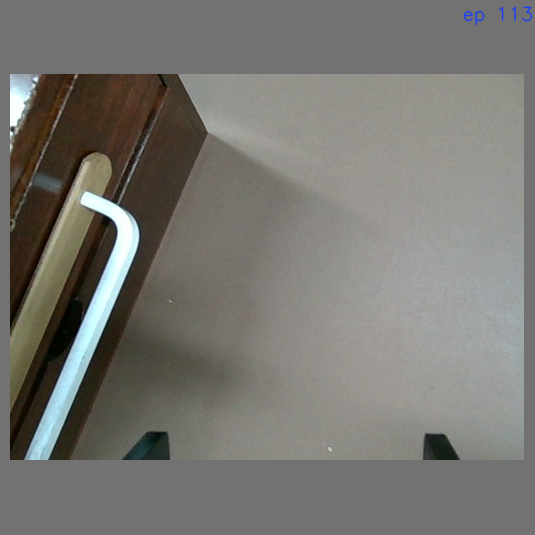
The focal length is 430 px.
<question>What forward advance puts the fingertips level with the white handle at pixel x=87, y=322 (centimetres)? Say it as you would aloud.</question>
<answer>Five centimetres</answer>
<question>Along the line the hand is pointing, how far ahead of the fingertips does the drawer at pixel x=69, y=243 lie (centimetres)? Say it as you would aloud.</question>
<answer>Six centimetres</answer>
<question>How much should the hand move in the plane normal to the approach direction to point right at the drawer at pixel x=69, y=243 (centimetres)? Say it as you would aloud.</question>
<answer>Left twelve centimetres; up eight centimetres</answer>
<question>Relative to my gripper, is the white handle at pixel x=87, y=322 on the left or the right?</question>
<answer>Left</answer>
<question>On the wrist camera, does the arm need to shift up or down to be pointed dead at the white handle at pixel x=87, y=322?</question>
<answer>Up</answer>
